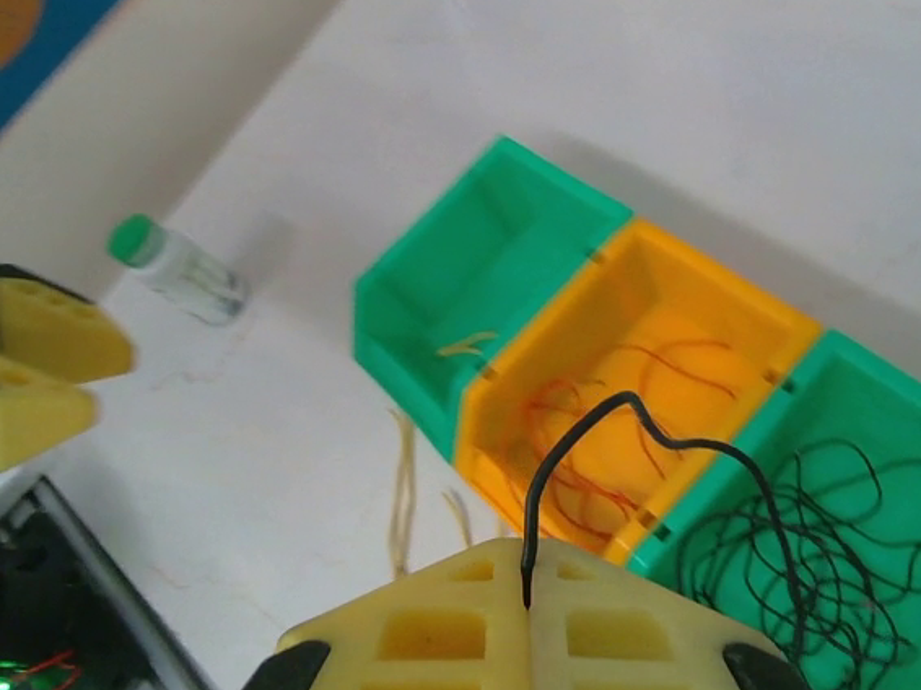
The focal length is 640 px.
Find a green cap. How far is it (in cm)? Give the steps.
Location: (135, 241)
Opposite edges: (120, 260), (151, 220)
Size in pixels = √((151 - 120)² + (260 - 220)²) = 51 px
Actual size ≈ 3.7 cm
Distance = focal length × actual size / size in pixels = 640 × 3.7 / 51 = 46.4 cm
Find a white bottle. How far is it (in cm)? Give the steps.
Location: (171, 266)
Opposite edges: (160, 292), (196, 244)
Size in pixels = √((196 - 160)² + (292 - 244)²) = 60 px
Actual size ≈ 4.7 cm
Distance = focal length × actual size / size in pixels = 640 × 4.7 / 60 = 50.1 cm
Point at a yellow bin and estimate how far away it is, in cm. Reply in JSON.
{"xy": [656, 319], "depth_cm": 40.8}
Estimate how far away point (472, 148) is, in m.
0.541
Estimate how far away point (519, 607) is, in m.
0.071
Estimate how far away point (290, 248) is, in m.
0.569
